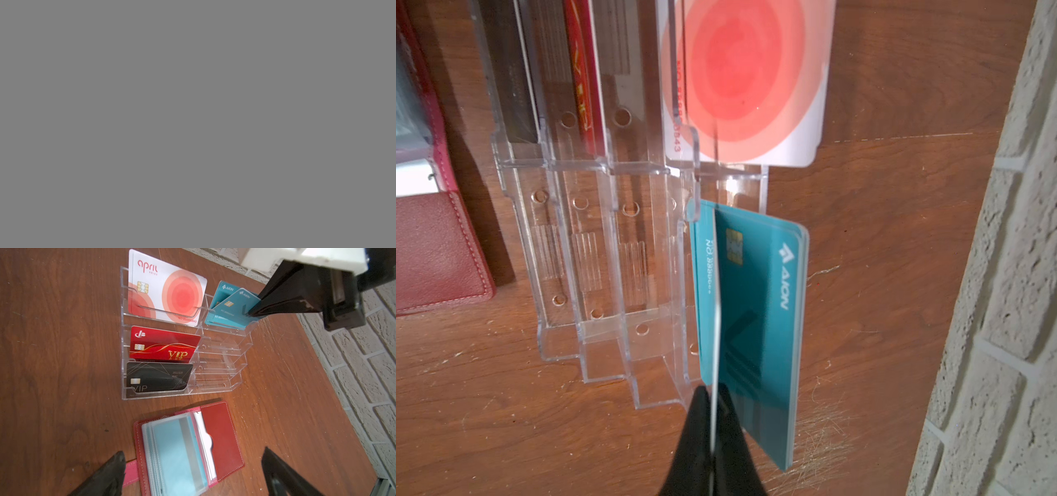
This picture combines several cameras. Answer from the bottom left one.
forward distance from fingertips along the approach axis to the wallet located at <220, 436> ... 0.10m
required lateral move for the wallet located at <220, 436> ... right
